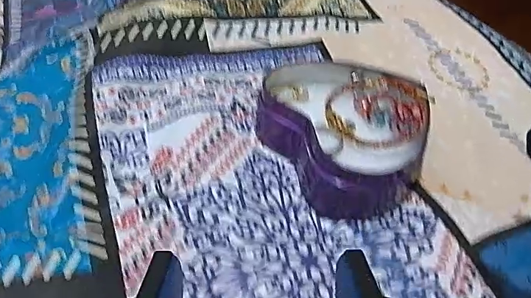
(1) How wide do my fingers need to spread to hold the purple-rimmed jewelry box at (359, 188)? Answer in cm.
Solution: 9.1 centimeters
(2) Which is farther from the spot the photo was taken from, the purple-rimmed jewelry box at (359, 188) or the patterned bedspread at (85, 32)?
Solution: the patterned bedspread
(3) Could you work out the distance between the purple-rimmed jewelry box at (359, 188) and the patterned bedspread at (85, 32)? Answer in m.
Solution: 0.240 meters
